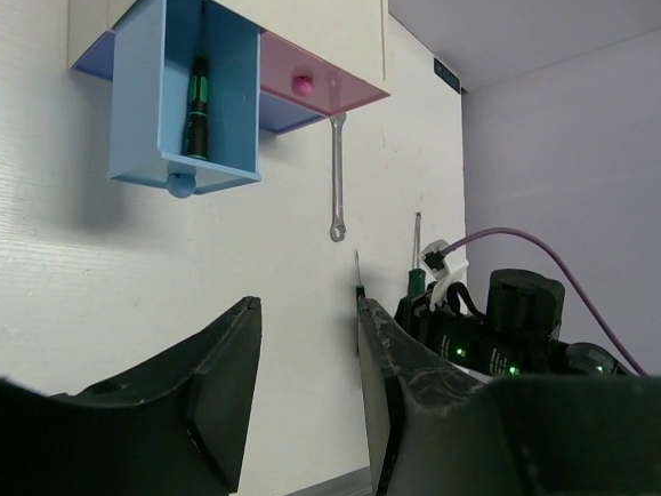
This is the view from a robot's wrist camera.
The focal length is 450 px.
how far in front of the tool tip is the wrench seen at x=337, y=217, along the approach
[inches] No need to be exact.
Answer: Approximately 13 in
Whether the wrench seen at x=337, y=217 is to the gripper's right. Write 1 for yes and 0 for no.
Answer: 1
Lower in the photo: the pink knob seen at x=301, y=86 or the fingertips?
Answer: The fingertips
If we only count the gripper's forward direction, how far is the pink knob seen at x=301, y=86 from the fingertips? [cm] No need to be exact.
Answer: Approximately 28 cm
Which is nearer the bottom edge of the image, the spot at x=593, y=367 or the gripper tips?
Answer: The spot at x=593, y=367
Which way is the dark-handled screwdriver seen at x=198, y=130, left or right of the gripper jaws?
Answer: Left
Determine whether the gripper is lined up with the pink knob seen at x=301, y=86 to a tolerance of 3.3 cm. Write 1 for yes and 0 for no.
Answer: 0
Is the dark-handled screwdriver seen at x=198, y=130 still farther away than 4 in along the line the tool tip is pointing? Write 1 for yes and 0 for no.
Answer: 1
